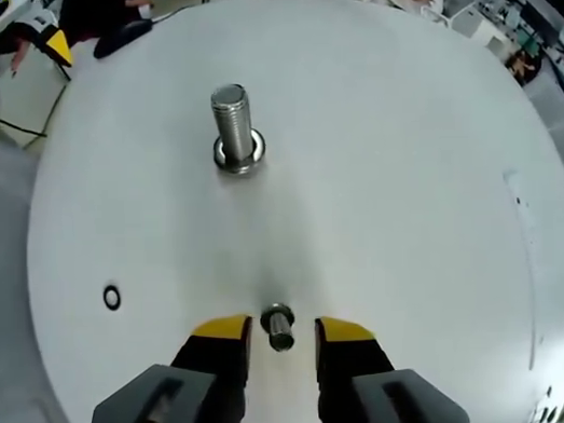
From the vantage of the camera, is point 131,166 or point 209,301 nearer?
point 209,301

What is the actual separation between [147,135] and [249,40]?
0.567ft

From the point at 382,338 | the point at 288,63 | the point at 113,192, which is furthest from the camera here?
the point at 288,63

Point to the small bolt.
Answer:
(276, 326)

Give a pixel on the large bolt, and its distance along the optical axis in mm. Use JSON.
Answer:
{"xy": [235, 124], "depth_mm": 113}

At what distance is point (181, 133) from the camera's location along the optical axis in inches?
6.82

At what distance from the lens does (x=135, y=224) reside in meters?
0.15

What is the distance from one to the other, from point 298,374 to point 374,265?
9.1 centimetres

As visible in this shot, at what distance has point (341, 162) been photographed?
0.17 meters

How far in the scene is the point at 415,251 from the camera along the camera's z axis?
0.498 feet

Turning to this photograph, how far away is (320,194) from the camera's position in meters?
0.16

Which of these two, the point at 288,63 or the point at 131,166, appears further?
the point at 288,63

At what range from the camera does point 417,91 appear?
0.701 feet

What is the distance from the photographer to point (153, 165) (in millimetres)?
162

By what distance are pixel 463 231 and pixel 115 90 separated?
0.40m

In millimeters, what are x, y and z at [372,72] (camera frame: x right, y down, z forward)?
(106, -161, 215)

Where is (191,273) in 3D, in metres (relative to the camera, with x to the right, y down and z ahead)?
(-0.060, 0.041, 0.139)

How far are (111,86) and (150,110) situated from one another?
0.344 ft

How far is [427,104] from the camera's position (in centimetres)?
20.8
